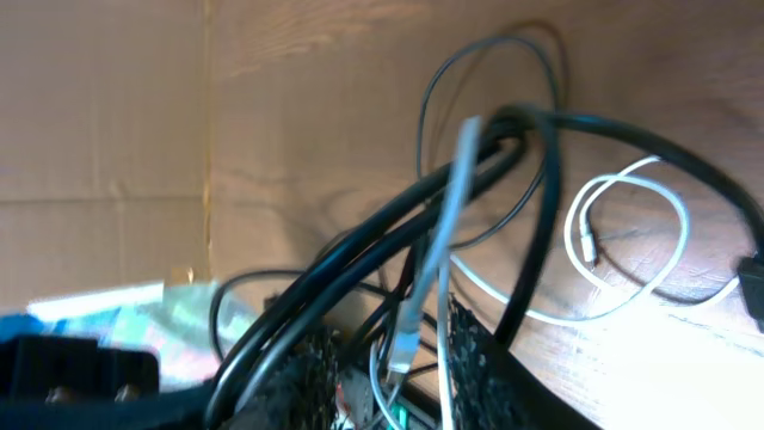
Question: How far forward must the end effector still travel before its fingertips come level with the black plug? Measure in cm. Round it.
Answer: 10

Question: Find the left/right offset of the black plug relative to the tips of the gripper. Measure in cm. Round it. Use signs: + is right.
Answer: +20

